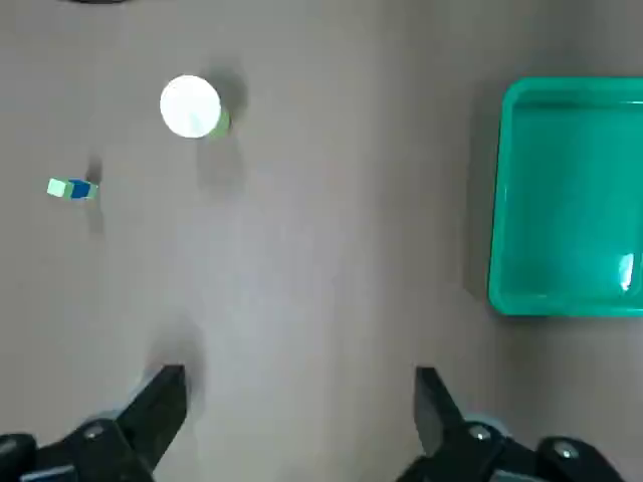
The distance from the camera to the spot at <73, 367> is 610 millimeters.
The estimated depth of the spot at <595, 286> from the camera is 557 millimeters.
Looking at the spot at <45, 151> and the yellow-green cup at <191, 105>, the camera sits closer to the yellow-green cup at <191, 105>.
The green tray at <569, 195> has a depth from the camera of 545 millimeters.
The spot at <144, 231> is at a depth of 583 millimeters.
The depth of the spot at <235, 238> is 580 millimeters.
